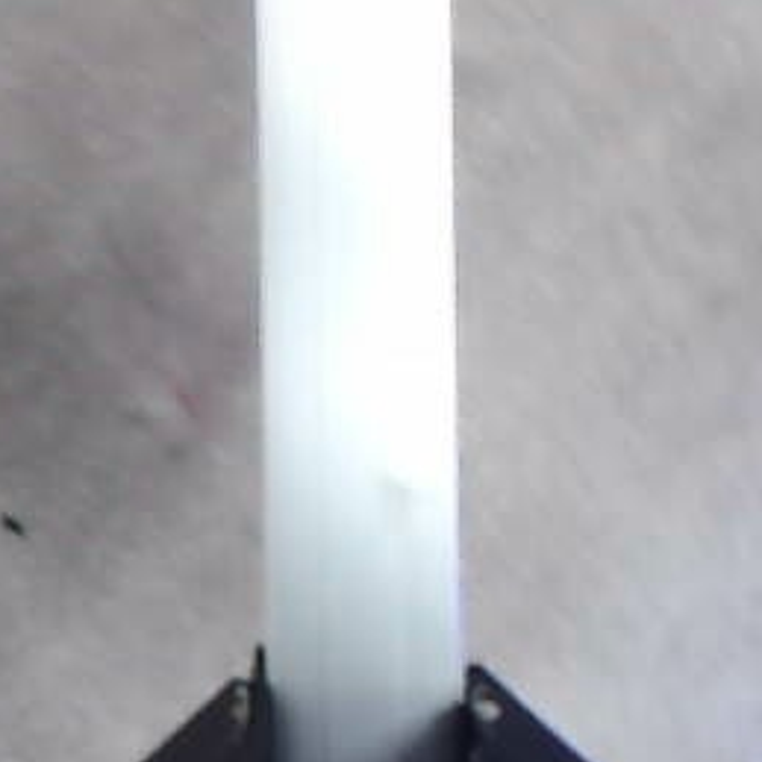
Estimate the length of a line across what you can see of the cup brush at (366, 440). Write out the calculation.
Real size: about 1.7 cm
Edges: (264, 442), (455, 439)
Size in the image = sqrt((455 - 264)^2 + (442 - 439)^2) = 191 px
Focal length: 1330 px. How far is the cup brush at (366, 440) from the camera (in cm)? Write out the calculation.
Distance from the camera = focal length * real size / size in the image = 1330 * 1.7 / 191 = 11.8 cm
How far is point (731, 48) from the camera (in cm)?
29.6
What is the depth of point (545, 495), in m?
0.274
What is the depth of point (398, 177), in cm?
11.5
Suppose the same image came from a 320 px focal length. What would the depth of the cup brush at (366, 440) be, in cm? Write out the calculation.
Distance from the camera = focal length * real size / size in the image = 320 * 1.7 / 191 = 2.8 cm
